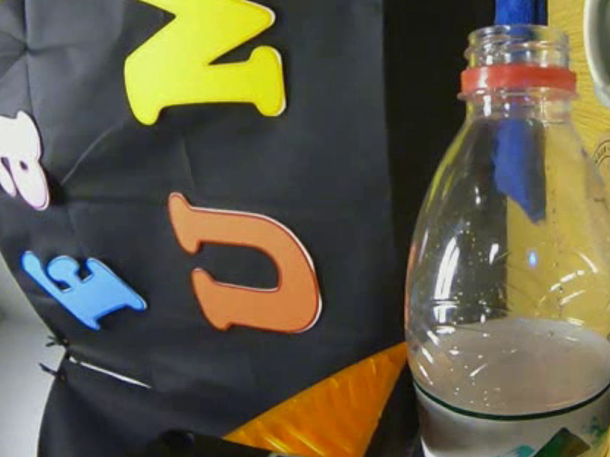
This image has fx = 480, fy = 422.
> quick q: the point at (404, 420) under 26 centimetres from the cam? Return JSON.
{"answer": true}
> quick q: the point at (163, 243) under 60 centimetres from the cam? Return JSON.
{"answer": false}
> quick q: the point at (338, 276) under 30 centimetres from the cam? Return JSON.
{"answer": false}
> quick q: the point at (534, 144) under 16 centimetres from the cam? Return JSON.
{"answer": true}
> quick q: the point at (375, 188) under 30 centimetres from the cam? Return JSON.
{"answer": false}
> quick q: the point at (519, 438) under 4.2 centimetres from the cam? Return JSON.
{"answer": false}
